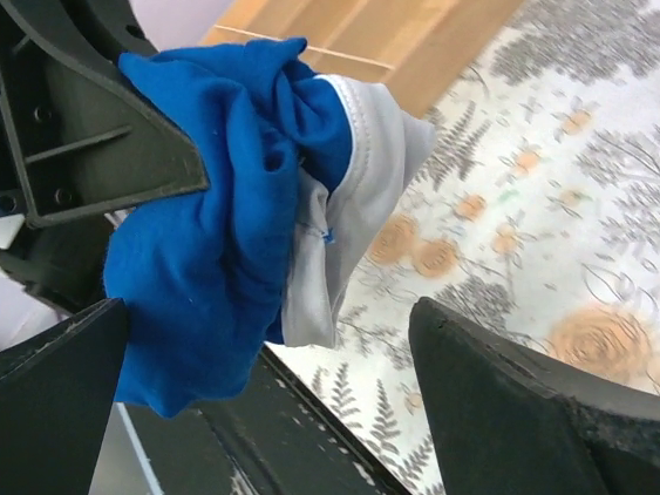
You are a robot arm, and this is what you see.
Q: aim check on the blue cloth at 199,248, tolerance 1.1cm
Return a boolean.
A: false
